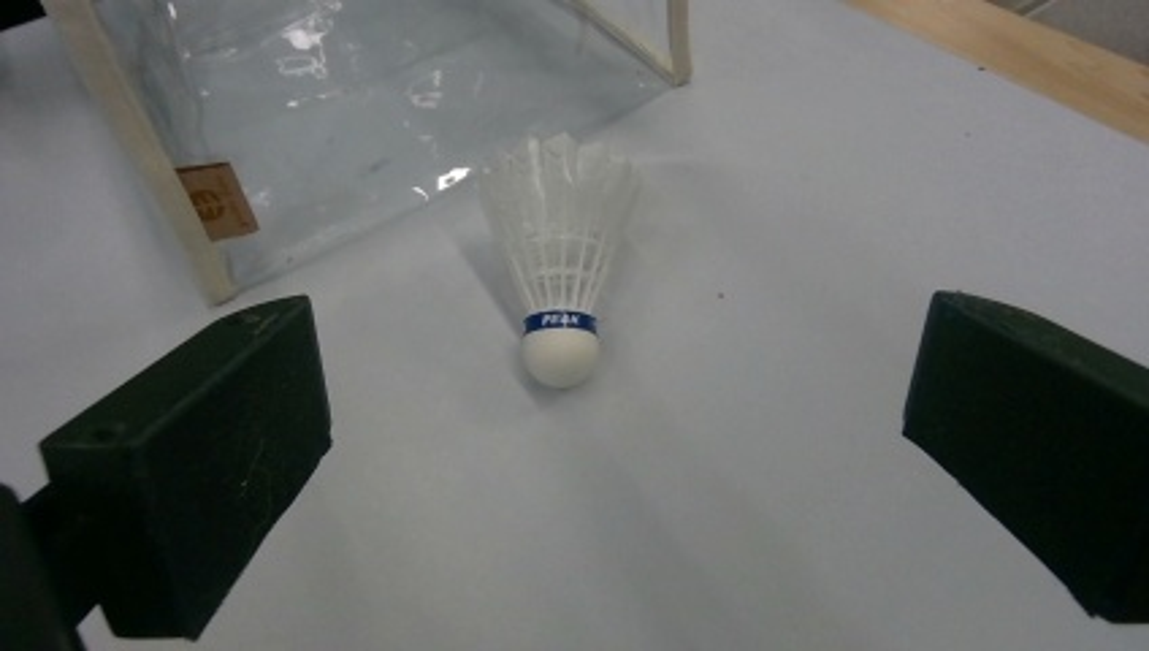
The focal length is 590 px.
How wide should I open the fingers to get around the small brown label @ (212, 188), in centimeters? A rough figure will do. 2 centimeters
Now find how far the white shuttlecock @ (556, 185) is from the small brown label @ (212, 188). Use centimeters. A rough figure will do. 12 centimeters
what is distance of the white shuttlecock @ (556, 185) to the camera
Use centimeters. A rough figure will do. 20 centimeters
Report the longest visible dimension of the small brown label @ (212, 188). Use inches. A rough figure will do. 1 inch
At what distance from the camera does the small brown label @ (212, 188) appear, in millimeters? 210 millimeters
